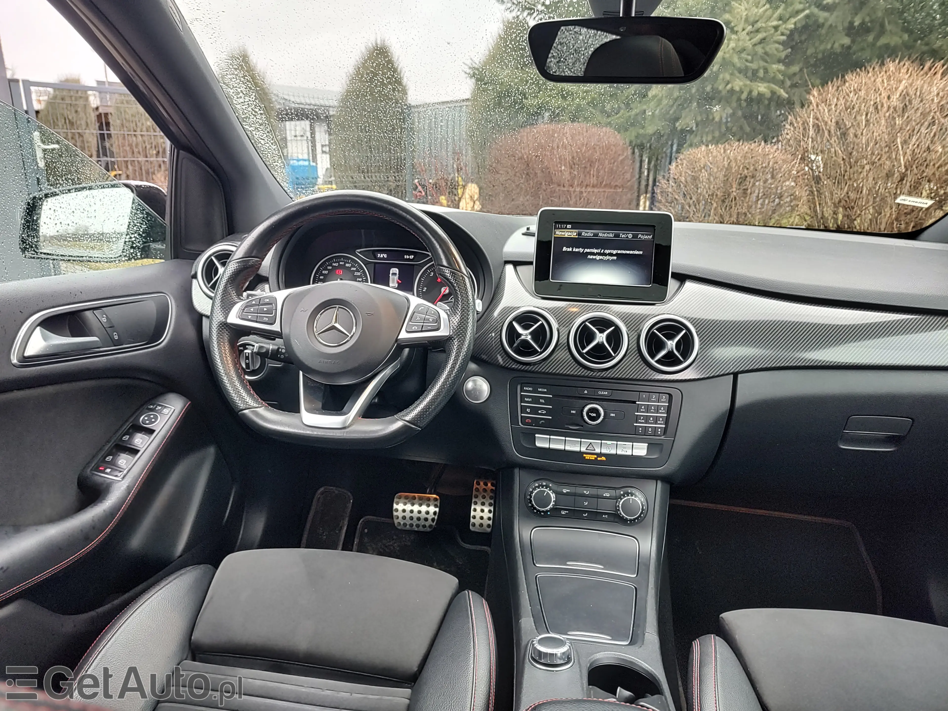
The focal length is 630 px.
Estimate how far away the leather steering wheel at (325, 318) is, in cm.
87.2
